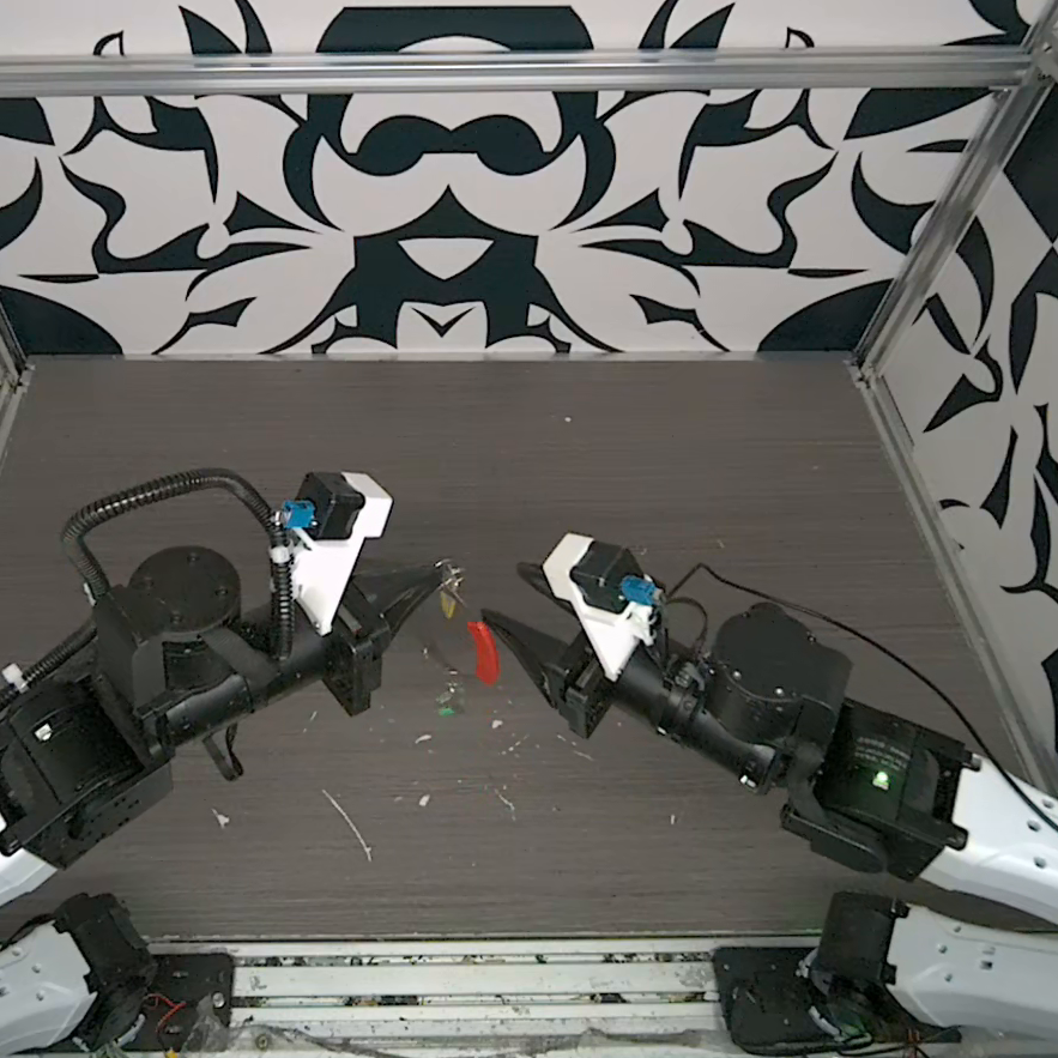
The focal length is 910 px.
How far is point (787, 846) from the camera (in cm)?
84.2
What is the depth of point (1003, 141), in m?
1.000
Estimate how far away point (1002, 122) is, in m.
0.982
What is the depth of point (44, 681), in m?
0.507
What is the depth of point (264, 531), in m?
0.505
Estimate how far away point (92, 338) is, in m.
1.250
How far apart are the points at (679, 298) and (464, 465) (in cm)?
37.3
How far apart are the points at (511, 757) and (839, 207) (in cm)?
76.2
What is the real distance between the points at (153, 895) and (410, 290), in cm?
74.6
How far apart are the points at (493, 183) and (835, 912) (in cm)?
80.6
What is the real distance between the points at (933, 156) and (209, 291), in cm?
88.7
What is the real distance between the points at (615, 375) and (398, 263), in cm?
34.3
